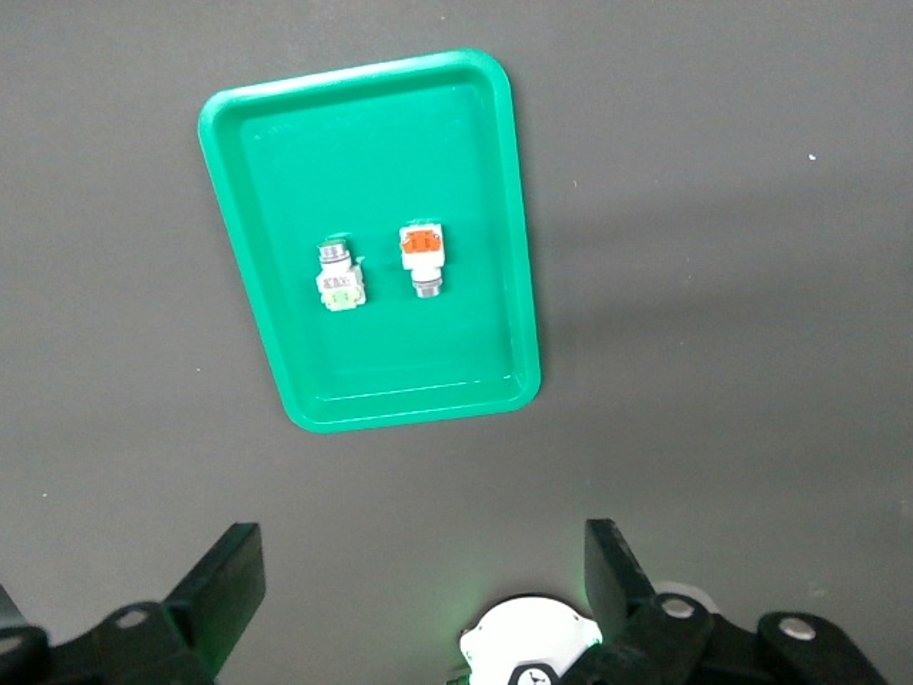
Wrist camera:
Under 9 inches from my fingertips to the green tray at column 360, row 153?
no
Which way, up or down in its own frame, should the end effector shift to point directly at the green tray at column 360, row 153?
up
